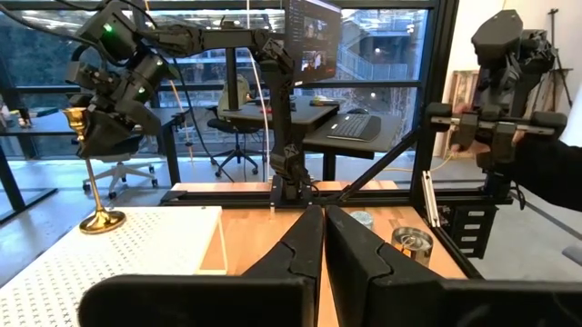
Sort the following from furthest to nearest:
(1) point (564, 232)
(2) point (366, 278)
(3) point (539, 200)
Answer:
(3) point (539, 200) → (1) point (564, 232) → (2) point (366, 278)

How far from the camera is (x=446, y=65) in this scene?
2.285ft

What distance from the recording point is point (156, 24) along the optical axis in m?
0.501

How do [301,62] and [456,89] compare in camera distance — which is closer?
[301,62]

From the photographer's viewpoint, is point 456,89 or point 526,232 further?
point 456,89

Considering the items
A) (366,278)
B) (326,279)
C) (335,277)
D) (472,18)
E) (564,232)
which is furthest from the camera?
(472,18)

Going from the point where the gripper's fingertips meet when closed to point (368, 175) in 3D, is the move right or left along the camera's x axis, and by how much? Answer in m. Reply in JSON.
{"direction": "right", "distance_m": 0.202}

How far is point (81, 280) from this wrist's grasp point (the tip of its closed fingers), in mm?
406

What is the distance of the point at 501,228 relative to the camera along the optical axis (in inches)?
88.62

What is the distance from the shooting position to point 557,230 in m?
2.217

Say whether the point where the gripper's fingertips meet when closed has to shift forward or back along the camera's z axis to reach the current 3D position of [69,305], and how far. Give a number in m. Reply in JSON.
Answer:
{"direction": "forward", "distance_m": 0.226}

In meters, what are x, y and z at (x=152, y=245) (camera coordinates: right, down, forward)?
(-0.213, 0.119, 0.441)

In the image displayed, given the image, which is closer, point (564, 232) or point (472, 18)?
point (564, 232)

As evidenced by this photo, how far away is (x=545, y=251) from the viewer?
1992mm

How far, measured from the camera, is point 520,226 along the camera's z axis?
2.274 metres

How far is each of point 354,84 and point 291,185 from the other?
9.629 feet

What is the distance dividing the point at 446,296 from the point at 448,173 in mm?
3564

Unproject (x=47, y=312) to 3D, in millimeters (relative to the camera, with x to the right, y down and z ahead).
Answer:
(-275, 164, 326)

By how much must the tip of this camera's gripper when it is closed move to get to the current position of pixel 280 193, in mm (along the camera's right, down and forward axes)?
(-50, 60, 768)

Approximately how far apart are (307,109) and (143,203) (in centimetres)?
179.5

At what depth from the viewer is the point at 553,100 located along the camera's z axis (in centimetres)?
309.5

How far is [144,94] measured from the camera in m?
0.477

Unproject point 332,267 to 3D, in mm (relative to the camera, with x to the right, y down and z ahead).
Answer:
(12, 31, 89)

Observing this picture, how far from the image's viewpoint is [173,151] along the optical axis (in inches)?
88.96

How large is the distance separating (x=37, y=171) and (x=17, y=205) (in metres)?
0.929

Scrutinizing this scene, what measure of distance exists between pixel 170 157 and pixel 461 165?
10.239 ft

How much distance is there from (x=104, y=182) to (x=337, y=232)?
3.376m
